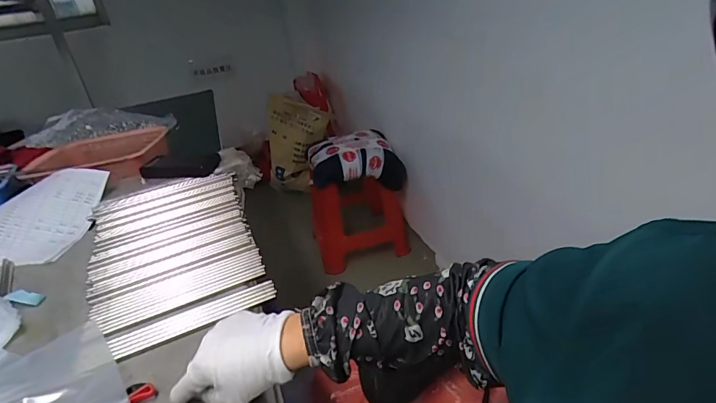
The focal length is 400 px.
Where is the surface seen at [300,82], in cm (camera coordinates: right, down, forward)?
(-31.6, -65.3, 221.4)

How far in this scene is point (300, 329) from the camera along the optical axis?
1.177 ft

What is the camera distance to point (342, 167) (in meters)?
1.50

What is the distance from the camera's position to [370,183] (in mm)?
1545

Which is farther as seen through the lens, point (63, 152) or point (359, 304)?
point (63, 152)

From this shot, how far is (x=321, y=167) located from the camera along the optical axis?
60.64 inches

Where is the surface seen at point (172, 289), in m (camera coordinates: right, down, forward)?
(-0.259, 0.123, 0.562)

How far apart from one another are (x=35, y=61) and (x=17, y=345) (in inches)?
51.58

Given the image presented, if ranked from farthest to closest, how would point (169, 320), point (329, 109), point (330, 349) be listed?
point (329, 109) > point (169, 320) > point (330, 349)

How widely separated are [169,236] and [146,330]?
0.19m

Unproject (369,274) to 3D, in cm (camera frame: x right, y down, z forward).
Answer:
(4.7, 30.7, 170.3)

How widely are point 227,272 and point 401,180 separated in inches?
42.61

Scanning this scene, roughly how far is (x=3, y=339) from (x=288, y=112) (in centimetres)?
170.7

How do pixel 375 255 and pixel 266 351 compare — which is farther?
pixel 375 255

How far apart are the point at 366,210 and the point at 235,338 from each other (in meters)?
1.24

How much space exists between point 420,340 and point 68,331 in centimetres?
44.6

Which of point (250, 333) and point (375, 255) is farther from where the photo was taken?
point (375, 255)

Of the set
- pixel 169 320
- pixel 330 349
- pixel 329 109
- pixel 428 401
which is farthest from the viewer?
pixel 329 109

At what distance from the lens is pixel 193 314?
0.51m

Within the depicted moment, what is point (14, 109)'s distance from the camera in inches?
59.49

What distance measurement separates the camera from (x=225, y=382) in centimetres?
35.1

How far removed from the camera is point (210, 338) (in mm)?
376

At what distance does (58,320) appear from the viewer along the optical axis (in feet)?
1.72
